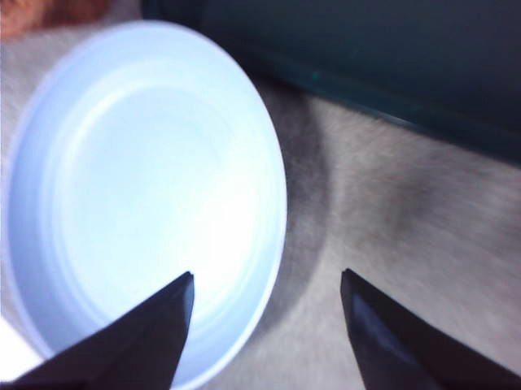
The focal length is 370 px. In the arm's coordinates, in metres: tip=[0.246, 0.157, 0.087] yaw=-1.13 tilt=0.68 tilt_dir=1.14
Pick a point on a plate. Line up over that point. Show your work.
Plate: pixel (145, 179)
Spot straight below the gripper: (324, 270)
Error right in the image ~ -0.107 m
Error up in the image ~ 0.049 m
Image right, in the arm's axes = (cos(yaw), sin(yaw)) = (cos(-1.13), sin(-1.13)) = (0.427, -0.904)
Image up, in the arm's axes = (-sin(yaw), cos(yaw)) = (0.904, 0.427)
Move = error right * image right + error up * image up = -0.107 * (0.427, -0.904) + 0.049 * (0.904, 0.427) = (-0.001, 0.118) m
Goal = tip + move = (0.246, 0.157) + (-0.001, 0.118) = (0.245, 0.275) m
Distance to move = sqrt((-0.001)**2 + 0.118**2) = 0.118 m
Lined up before moving (within 0.02 m)? 0.118 >= 0.02, so no
